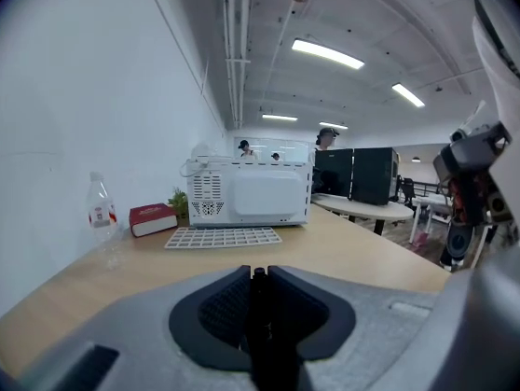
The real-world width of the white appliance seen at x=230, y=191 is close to 233mm.
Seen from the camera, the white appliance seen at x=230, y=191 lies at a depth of 480mm.
